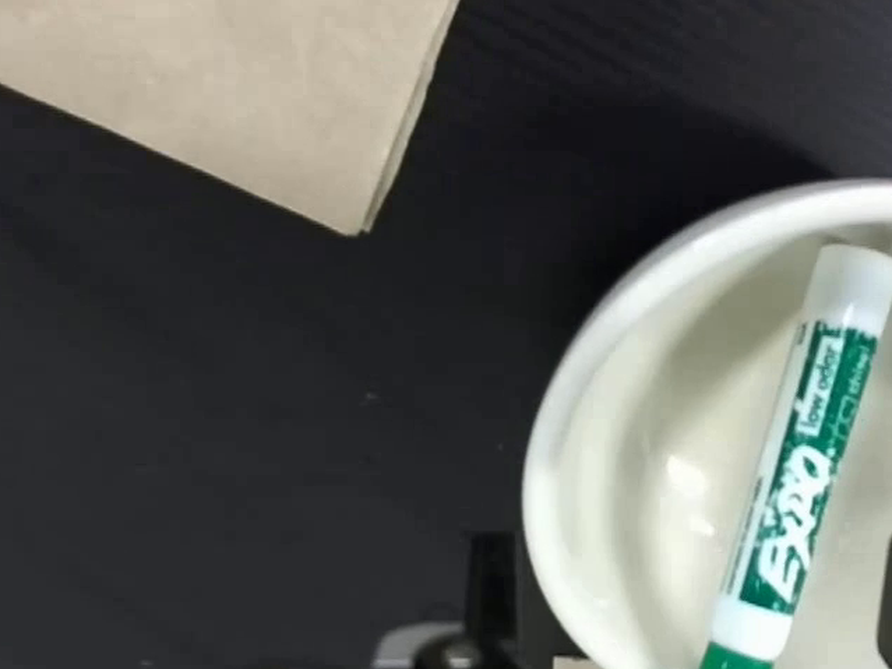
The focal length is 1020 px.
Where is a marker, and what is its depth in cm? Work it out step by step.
Position in the image: (855, 277)
Endpoints: (751, 499), (820, 521)
Apparent span = sqrt((820 - 751)**2 + (521 - 499)**2) = 72 px
True span ~ 1.5 cm
Distance from the camera = focal length * true span / apparent span = 1020 * 1.5 / 72 = 21.2 cm
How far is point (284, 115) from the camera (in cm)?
22.5
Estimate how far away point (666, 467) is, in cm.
25.2
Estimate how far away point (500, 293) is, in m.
0.247
